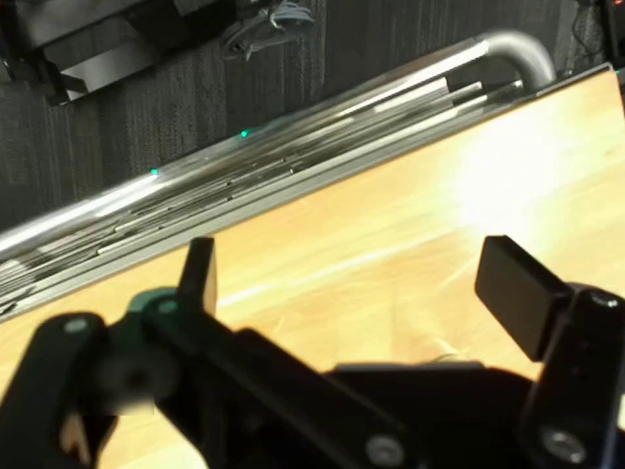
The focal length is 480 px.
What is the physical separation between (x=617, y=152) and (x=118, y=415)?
42.9cm

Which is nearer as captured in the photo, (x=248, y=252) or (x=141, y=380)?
(x=141, y=380)

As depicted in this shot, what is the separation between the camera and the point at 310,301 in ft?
1.31

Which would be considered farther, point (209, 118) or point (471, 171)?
point (209, 118)

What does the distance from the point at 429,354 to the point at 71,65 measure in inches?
42.64

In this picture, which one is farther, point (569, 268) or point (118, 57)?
point (118, 57)

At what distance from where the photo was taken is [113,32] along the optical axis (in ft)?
3.60

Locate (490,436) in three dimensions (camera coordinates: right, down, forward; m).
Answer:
(0.029, 0.033, 0.080)

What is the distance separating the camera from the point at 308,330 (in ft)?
1.33

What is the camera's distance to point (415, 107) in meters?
0.40

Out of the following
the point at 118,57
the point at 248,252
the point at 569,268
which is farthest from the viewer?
the point at 118,57

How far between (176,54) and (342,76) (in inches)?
15.69

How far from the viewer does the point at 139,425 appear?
15.85 inches

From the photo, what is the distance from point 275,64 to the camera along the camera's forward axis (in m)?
1.14

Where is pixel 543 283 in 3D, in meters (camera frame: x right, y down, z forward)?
(0.061, 0.013, 0.133)

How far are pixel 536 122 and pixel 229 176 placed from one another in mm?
249

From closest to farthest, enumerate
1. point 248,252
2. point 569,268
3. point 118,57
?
point 248,252, point 569,268, point 118,57

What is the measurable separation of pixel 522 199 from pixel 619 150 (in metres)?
0.09

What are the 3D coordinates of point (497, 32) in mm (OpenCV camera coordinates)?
(143, -158, 387)

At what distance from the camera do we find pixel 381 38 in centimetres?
110.8

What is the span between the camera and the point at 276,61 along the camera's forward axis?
3.730ft

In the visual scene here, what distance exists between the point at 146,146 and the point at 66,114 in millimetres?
210

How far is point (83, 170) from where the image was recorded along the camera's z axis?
3.758 feet
